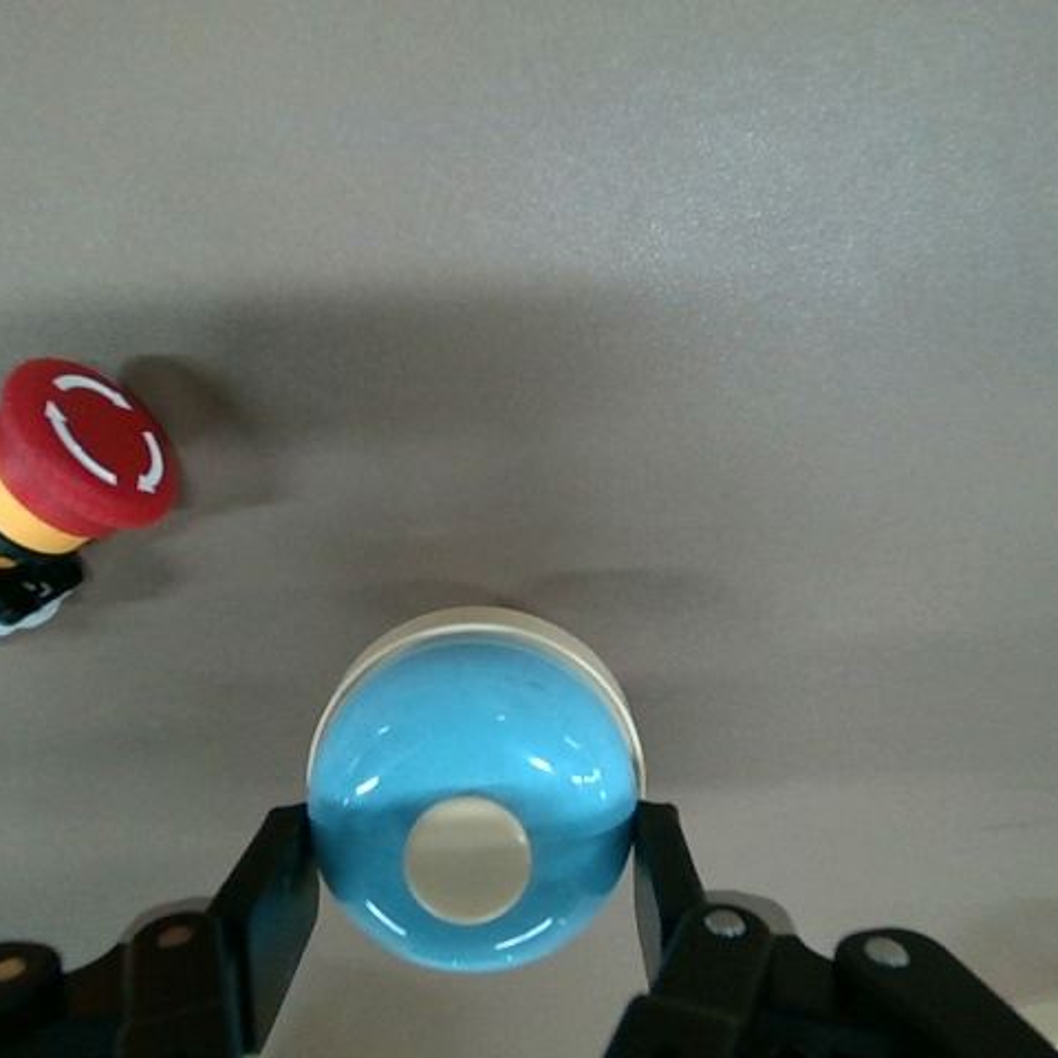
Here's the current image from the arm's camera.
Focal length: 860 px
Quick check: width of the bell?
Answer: 57 millimeters.
